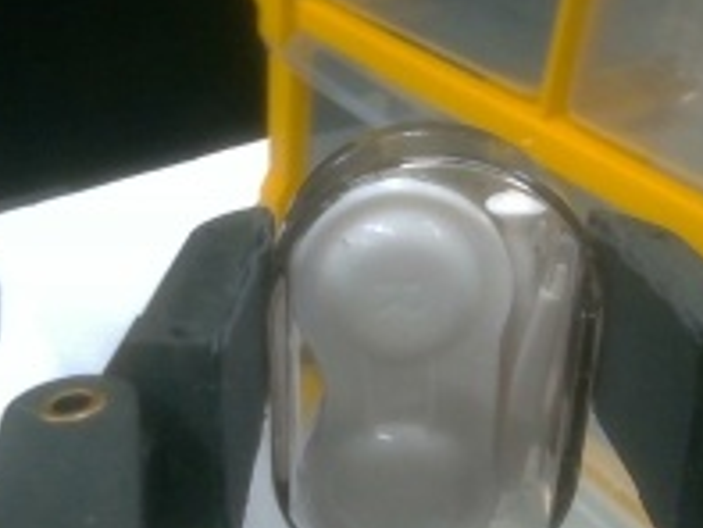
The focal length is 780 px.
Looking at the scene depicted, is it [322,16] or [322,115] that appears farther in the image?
[322,115]

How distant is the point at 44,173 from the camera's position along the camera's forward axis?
0.548 meters

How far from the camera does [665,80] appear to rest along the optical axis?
0.612ft

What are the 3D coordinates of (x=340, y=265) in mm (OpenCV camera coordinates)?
(-1, 0, 79)

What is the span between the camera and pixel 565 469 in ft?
0.286

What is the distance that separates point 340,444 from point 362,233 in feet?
0.077

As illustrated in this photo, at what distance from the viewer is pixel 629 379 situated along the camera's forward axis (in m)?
0.082

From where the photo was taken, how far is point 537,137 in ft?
0.711

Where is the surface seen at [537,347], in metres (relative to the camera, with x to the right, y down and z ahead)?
(0.020, 0.009, 0.083)

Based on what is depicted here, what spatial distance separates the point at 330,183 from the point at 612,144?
142 millimetres

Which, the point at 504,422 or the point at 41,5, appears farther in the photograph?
the point at 41,5

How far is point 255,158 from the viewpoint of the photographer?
60.6cm

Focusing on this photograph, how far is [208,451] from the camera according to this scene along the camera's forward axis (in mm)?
70

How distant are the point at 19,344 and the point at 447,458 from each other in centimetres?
39.8

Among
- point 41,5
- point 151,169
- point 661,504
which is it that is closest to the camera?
point 661,504

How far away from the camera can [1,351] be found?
42.8 cm

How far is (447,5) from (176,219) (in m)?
0.339
